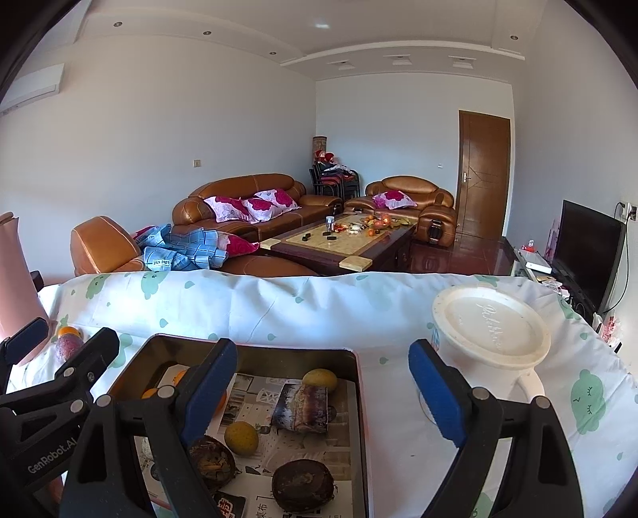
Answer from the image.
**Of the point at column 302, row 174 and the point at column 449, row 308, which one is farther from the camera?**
point at column 302, row 174

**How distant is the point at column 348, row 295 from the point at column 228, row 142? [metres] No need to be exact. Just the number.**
3.2

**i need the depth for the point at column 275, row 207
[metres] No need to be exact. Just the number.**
2.7

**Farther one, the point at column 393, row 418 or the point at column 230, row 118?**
point at column 230, row 118

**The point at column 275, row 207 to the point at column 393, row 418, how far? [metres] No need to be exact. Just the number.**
2.7

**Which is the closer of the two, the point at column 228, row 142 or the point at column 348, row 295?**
point at column 348, row 295

